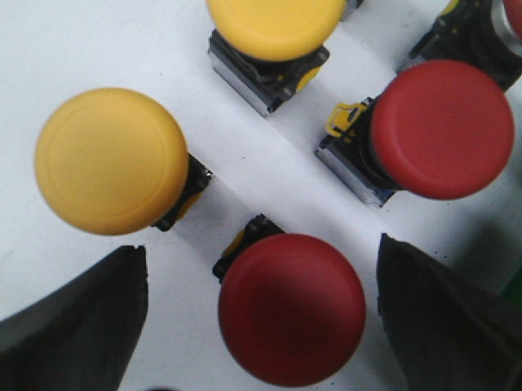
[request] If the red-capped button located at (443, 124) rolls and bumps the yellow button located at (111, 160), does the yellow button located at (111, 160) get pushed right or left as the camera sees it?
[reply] left
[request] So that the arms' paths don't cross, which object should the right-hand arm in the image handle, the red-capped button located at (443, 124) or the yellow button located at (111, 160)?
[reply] the red-capped button
